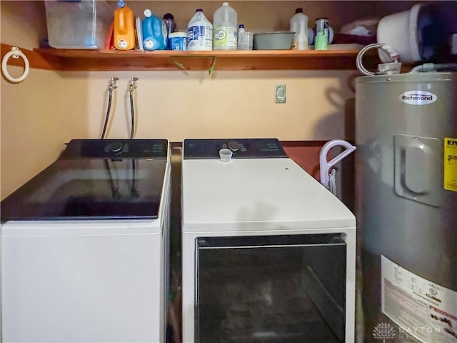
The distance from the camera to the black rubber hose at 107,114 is 381.1 cm.
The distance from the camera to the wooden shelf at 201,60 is 383.3 cm.
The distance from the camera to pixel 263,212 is 275.9 cm.
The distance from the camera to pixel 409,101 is 304.3 cm.
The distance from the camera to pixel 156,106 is 387.0 cm.
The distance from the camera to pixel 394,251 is 316.4 cm.
